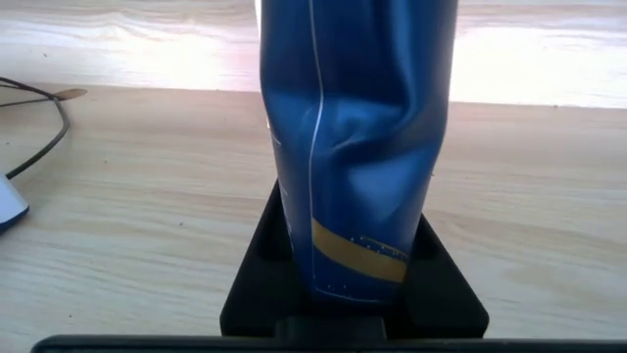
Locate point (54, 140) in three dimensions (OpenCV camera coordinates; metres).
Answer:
(-0.292, -0.045, 0.365)

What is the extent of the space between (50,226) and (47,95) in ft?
1.12

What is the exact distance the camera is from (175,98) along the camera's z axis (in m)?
0.47

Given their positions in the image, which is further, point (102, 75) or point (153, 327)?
point (102, 75)

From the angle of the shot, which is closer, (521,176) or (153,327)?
(153,327)

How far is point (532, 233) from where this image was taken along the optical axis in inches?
9.29

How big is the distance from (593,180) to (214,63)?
18.10 inches

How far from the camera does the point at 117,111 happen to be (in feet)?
1.45

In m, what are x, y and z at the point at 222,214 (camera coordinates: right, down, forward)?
(-0.073, 0.028, 0.266)

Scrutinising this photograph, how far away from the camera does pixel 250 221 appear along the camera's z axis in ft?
0.85

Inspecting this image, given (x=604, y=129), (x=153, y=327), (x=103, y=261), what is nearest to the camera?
(x=153, y=327)

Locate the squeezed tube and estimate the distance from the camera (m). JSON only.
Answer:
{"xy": [358, 157], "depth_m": 0.055}

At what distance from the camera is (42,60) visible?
0.52m

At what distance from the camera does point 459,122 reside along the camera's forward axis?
0.37 metres

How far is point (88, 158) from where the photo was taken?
347mm

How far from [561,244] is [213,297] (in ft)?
0.80

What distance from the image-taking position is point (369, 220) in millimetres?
61

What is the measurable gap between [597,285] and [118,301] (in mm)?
305
